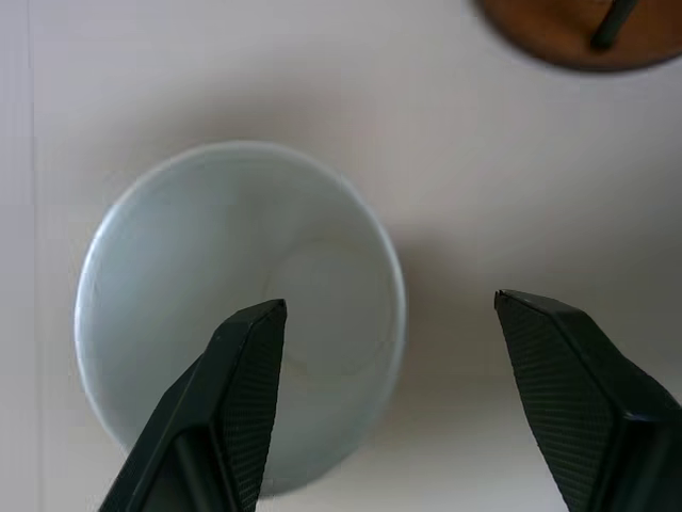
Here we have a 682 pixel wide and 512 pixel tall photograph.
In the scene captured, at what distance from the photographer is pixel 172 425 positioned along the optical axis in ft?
0.197

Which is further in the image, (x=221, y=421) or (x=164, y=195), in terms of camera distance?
(x=164, y=195)

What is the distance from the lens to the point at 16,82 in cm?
20.5

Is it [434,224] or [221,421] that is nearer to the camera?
[221,421]

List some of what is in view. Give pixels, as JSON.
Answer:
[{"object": "cup", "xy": [214, 268]}]

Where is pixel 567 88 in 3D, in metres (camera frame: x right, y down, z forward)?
(0.085, -0.064, 0.155)

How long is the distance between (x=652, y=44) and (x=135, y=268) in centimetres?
18.8

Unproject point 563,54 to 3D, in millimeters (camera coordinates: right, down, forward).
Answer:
(83, -76, 156)

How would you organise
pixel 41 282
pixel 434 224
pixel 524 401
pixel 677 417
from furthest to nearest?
pixel 41 282 > pixel 434 224 > pixel 524 401 > pixel 677 417

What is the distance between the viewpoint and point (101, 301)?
98mm

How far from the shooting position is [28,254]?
0.200 m

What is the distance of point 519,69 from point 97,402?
174 millimetres

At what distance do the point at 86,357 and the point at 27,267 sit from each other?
141mm

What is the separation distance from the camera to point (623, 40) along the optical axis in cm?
15.3

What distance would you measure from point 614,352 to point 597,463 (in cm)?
1.8

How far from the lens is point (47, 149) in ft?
0.656

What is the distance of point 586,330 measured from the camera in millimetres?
72

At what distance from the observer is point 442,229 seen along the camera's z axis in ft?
0.490
